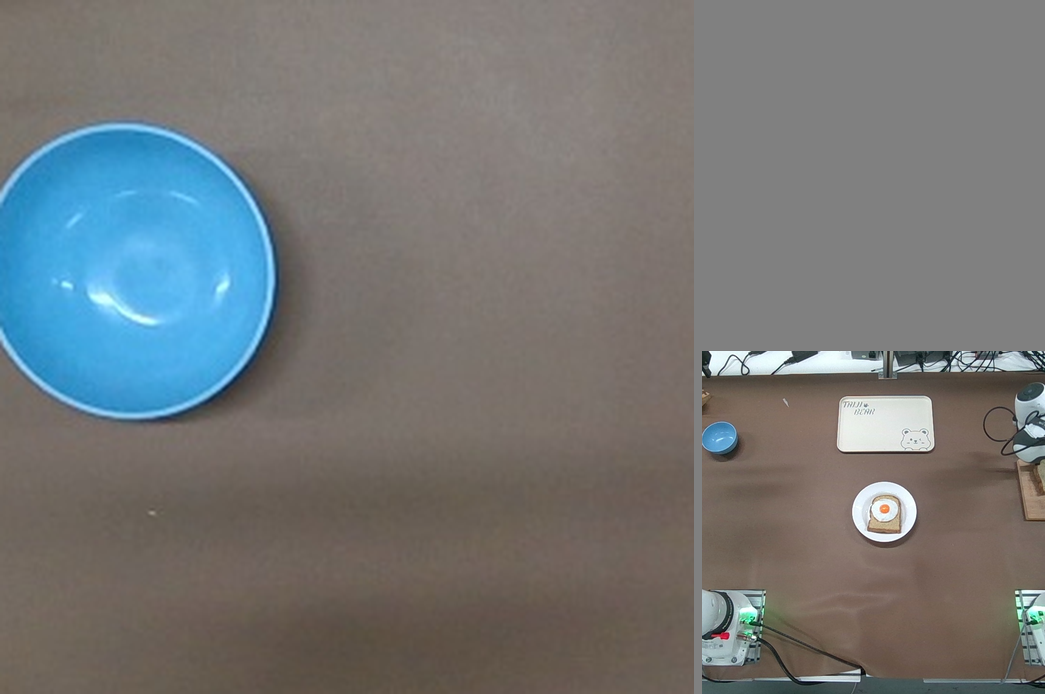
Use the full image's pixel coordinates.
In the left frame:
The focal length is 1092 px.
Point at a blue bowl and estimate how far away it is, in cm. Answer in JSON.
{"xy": [128, 271], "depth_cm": 54.1}
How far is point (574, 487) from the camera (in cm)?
57.1
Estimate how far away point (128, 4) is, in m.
0.536
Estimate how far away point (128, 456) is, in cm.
56.6
